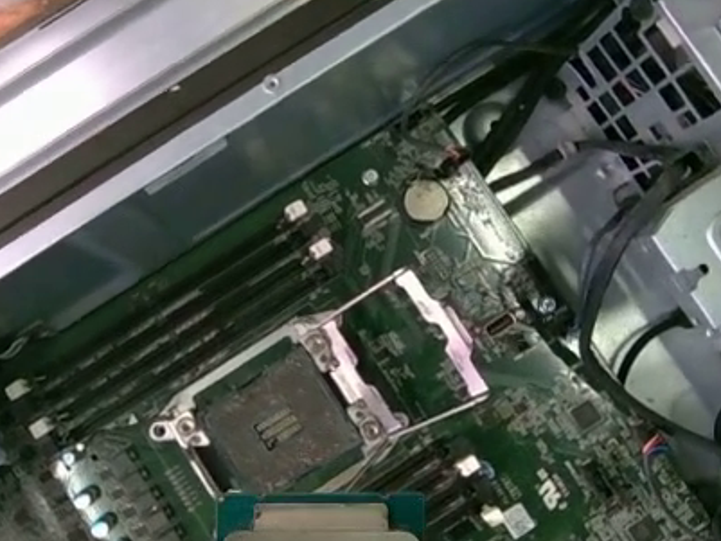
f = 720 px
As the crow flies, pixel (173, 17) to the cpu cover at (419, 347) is 0.207 metres.
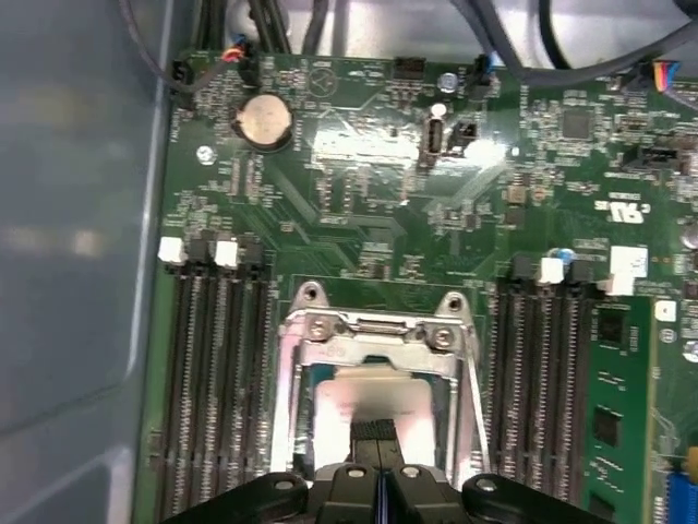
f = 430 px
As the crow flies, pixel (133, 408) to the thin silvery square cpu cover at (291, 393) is 0.061 metres.
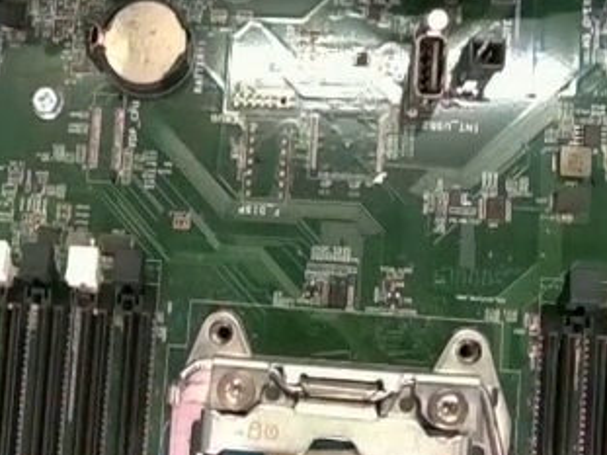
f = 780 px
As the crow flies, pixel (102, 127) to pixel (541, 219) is 0.104 metres.
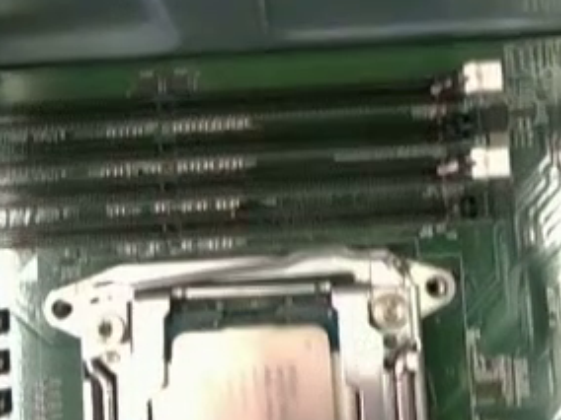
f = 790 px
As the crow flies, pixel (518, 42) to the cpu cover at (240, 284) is 0.095 metres.
